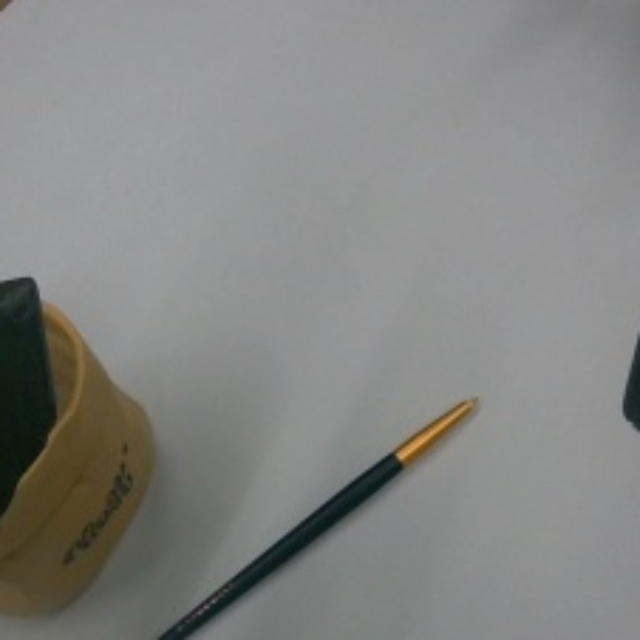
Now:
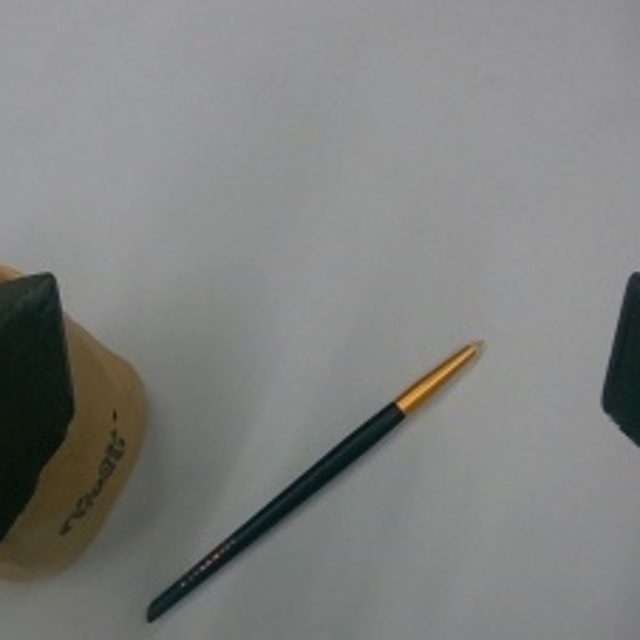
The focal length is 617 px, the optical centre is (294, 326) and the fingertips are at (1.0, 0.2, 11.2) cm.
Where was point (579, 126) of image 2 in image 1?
[568, 208]
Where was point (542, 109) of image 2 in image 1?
[535, 193]
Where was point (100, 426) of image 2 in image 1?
[110, 456]
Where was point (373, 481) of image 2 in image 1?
[373, 529]
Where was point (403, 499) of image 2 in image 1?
[403, 548]
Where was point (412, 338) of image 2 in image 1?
[411, 393]
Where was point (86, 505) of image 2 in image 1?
[91, 535]
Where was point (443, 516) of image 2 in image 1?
[442, 566]
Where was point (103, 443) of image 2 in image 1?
[111, 473]
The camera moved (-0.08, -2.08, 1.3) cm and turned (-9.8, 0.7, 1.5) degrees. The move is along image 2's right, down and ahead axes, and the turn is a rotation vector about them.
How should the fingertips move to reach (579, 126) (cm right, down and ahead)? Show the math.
In image 1: (568, 208)
Lens distortion: small
With the camera's turn undone = (568, 208) rotated by (9.8, -0.7, -1.5) degrees = (568, 87)
Shift in y = 87 - 126 = -39 px
Pixels from centre = 87 - 326 = -239 px
Depth = (focal length × move down - pixels from centre × move ahead) / shift = (617 × (-2.08) - (-239) × 1.3) / (-39) = (-1283.36 - (-310.7)) / (-39) = -972.66 / (-39) = 24.9 cm
Right of the camera = (x - centre x) × depth / focal length = (579 - 294) × 24.9 / 617 = 11.5 cm
Down from the camera = (y - centre y) × depth / focal length = (126 - 326) × 24.9 / 617 = -8.1 cm
From the fingertips = (right, down, depth) - fingertips = (11.5, -8.1, 24.9) - (1.0, 0.2, 11.2) = (10.5, -8.3, 13.7) cm
If I closed now, would that point be between the fingertips? no
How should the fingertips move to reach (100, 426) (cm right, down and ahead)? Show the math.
In image 1: (110, 456)
Lens distortion: small
With the camera's turn undone = (110, 456) rotated by (9.8, -0.7, -1.5) degrees = (108, 354)
Shift in y = 354 - 426 = -72 px
Pixels from centre = 354 - 326 = 28 px
Depth = (focal length × move down - pixels from centre × move ahead) / shift = (617 × (-2.08) - 28 × 1.3) / (-72) = (-1283.36 - 36.4) / (-72) = -1319.76 / (-72) = 18.3 cm
Right of the camera = (x - centre x) × depth / focal length = (100 - 294) × 18.3 / 617 = -5.8 cm
Down from the camera = (y - centre y) × depth / focal length = (426 - 326) × 18.3 / 617 = 3.0 cm
From the fingertips = (right, down, depth) - fingertips = (-5.8, 3.0, 18.3) - (1.0, 0.2, 11.2) = (-6.8, 2.8, 7.1) cm
If I closed now, would that point be between the fingertips? no
